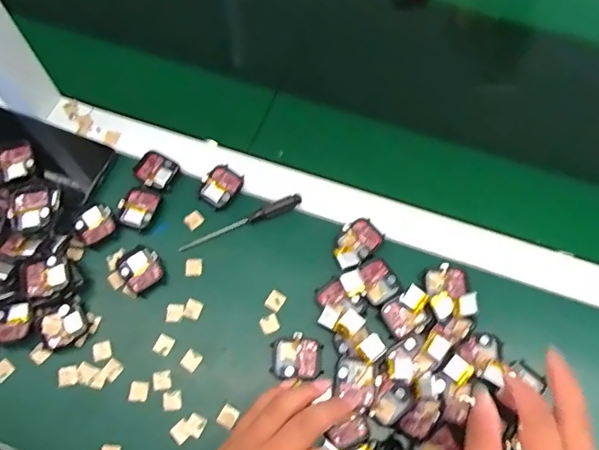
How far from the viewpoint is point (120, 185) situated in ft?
1.737

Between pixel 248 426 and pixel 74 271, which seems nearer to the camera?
pixel 248 426

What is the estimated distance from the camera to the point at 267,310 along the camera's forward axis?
481 millimetres

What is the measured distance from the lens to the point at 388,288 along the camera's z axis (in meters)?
0.486

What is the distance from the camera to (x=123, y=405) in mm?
446

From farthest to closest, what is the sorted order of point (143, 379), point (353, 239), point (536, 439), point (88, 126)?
point (88, 126)
point (353, 239)
point (143, 379)
point (536, 439)

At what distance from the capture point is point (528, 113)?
1.267 m

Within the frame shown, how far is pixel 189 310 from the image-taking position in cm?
48.1

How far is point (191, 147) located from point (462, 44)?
2.730 ft

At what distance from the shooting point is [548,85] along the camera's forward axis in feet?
3.989

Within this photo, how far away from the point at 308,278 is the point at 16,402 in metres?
0.286

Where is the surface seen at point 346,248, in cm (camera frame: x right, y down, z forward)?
(4.6, 2.3, 49.3)

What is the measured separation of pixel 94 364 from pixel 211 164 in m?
0.227

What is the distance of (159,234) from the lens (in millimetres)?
511

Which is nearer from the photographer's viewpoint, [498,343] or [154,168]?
[498,343]

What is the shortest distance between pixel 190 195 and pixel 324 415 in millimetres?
261

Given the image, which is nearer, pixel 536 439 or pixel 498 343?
pixel 536 439

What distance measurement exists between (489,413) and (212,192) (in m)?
0.326

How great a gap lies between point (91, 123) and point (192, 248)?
0.192 meters

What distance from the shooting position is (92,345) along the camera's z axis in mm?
467

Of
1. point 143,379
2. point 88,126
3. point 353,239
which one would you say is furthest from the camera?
point 88,126

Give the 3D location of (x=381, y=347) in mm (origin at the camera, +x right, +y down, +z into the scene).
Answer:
(73, 109, 445)

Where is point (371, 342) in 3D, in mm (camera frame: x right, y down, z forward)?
(65, 105, 446)
